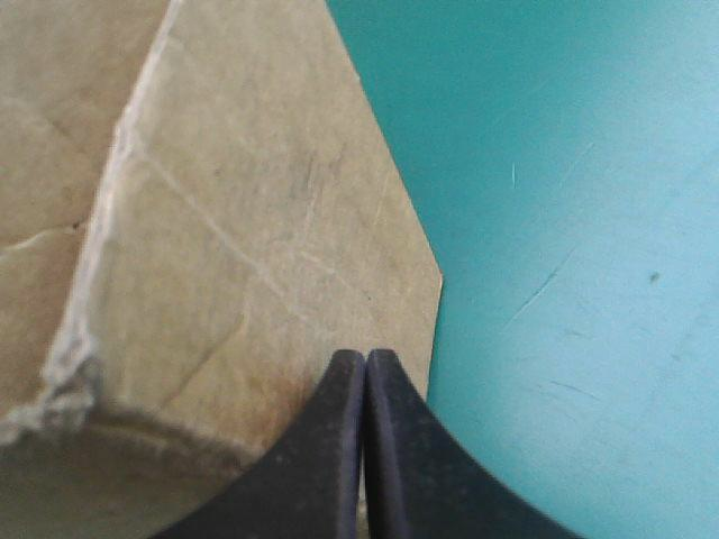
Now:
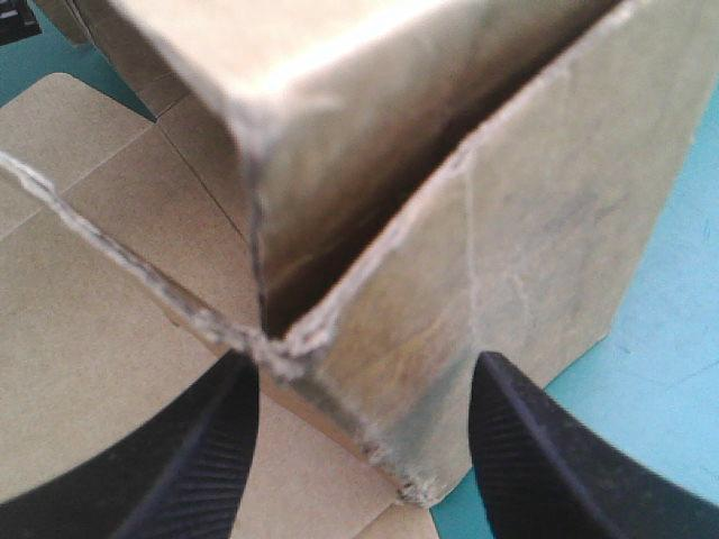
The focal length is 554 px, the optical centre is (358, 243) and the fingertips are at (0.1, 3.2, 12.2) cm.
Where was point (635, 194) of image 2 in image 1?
[351, 140]
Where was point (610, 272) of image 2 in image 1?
[393, 220]
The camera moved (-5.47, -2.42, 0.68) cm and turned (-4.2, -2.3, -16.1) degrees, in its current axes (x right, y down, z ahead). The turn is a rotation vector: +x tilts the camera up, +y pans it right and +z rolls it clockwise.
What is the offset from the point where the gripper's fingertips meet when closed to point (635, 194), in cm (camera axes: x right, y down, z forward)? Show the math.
In image 1: (351, 140)
Lens distortion: small
With the camera's turn undone = (351, 140) rotated by (4.2, 2.3, 16.1) degrees = (408, 103)
Shift in x = 408 - 635 = -227 px
Pixels from centre = 408 - 358 = 50 px
Depth = (focal length × move right - pixels from centre × move ahead) / shift = (554 × (-5.47) - 50 × 0.68) / (-227) = (-3030.38 - 34) / (-227) = -3064.38 / (-227) = 13.5 cm
Right of the camera = (x - centre x) × depth / focal length = (635 - 358) × 13.5 / 554 = 6.8 cm
Down from the camera = (y - centre y) × depth / focal length = (194 - 243) × 13.5 / 554 = -1.2 cm
Offset = (right, down, depth) - fingertips = (6.8, -1.2, 13.5) - (0.1, 3.2, 12.2) = (6.7, -4.4, 1.3) cm
Would the fingertips close on that exact spot? no
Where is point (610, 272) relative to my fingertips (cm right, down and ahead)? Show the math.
In image 1: (393, 220)
Lens distortion: small
With the camera's turn undone = (393, 220) rotated by (4.2, 2.3, 16.1) degrees = (426, 193)
Shift in x = 426 - 610 = -184 px
Pixels from centre = 426 - 358 = 68 px
Depth = (focal length × move right - pixels from centre × move ahead) / shift = (554 × (-5.47) - 68 × 0.68) / (-184) = (-3030.38 - 46.24) / (-184) = -3076.62 / (-184) = 16.7 cm
Right of the camera = (x - centre x) × depth / focal length = (610 - 358) × 16.7 / 554 = 7.6 cm
Down from the camera = (y - centre y) × depth / focal length = (272 - 243) × 16.7 / 554 = 0.9 cm
Offset = (right, down, depth) - fingertips = (7.6, 0.9, 16.7) - (0.1, 3.2, 12.2) = (7.5, -2.3, 4.5) cm
Would the fingertips close on that exact spot? no
